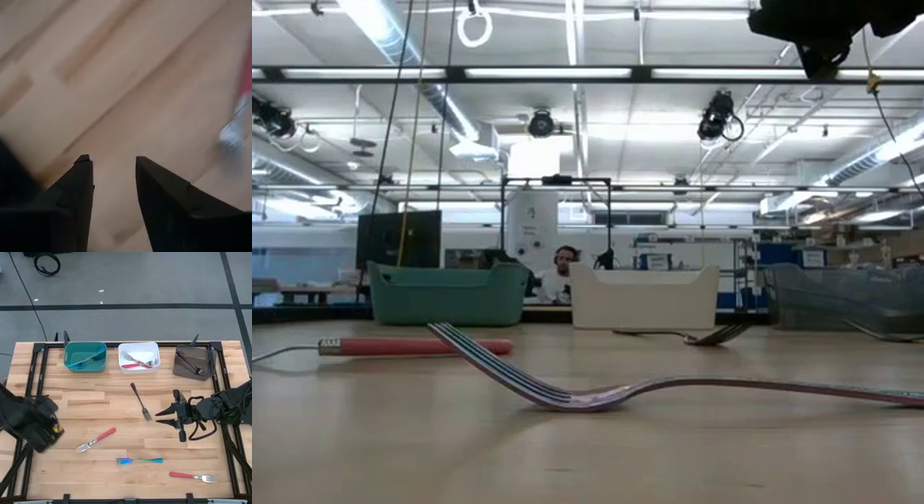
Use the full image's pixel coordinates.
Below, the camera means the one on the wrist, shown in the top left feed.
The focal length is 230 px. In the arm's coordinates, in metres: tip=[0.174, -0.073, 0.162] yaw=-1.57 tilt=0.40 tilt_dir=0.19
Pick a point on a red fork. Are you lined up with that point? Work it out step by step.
Red fork: pixel (248, 83)
Where the gripper would land: (118, 150)
Gap right in the image: about 0.157 m
Gap up in the image: about 0.081 m
Image right, in the arm's axes = (cos(yaw), sin(yaw)) = (cos(-1.57), sin(-1.57)) = (0.001, -1.000)
Image up, in the arm's axes = (-sin(yaw), cos(yaw)) = (1.000, 0.001)
Move = gap right * image right + gap up * image up = 0.157 * (0.001, -1.000) + 0.081 * (1.000, 0.001) = (0.081, -0.157) m
New position = tip + move = (0.174, -0.073) + (0.081, -0.157) = (0.255, -0.230) m
Distance to move = sqrt(0.081^2 + (-0.157)^2) = 0.177 m
Lined up (within 0.02 m)? 0.177 >= 0.02, so no
